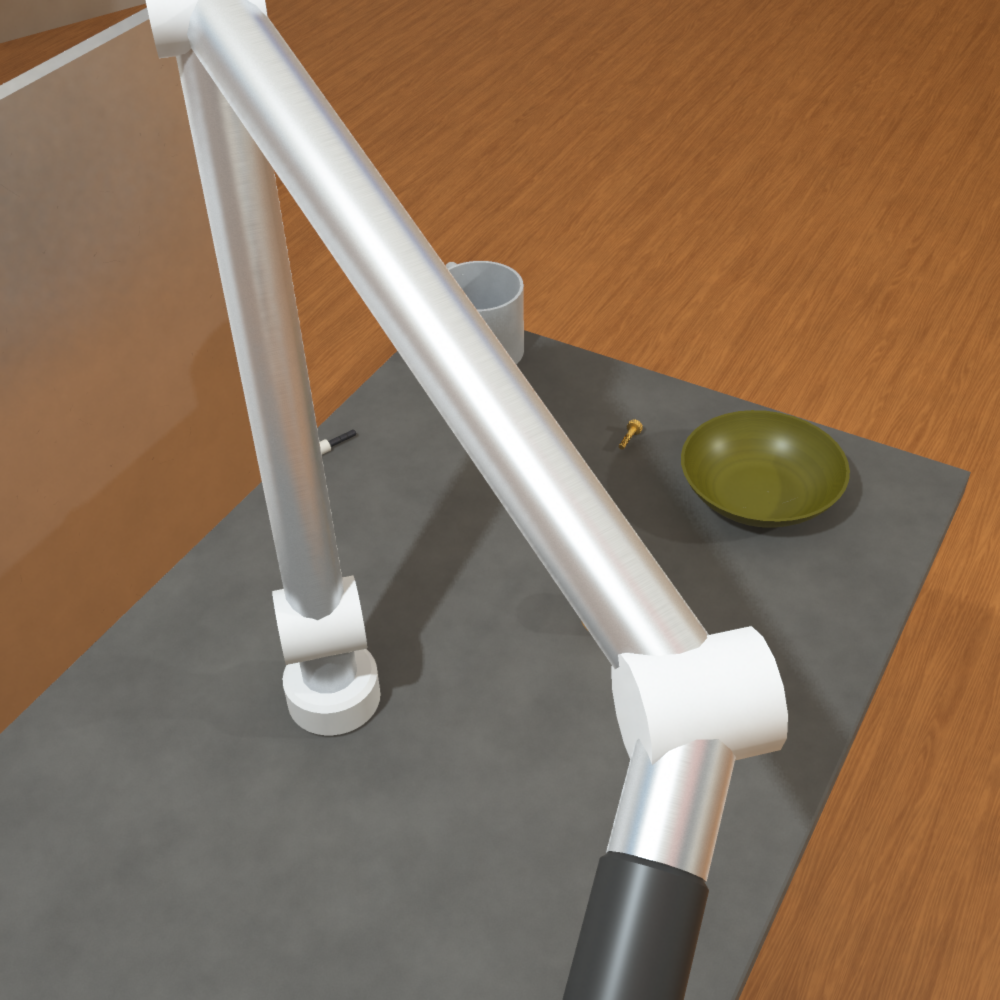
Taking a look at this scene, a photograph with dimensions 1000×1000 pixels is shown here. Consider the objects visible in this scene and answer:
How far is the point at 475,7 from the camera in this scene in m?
3.887

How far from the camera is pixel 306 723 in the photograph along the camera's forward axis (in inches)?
36.55

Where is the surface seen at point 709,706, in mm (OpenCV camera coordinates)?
(84, 83, 503)

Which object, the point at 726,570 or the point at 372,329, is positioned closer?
the point at 726,570

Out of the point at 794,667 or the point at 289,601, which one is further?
the point at 794,667

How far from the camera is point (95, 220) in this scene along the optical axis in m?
1.180

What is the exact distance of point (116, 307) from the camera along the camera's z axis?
1.244 metres

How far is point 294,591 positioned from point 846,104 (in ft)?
9.664

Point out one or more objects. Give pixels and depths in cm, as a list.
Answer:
- bolt (632,430): 116.9 cm

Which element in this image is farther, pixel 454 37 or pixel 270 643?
pixel 454 37

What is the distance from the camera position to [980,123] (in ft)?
10.717

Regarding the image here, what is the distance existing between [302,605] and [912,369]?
1.947 metres

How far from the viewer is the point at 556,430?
0.557m

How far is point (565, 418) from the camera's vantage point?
1.199 m

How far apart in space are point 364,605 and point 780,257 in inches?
80.54

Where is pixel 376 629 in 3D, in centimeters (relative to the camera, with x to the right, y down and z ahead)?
(-10.0, 10.5, 101.1)

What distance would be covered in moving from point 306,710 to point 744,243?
220.8 cm

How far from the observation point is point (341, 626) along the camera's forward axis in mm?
873
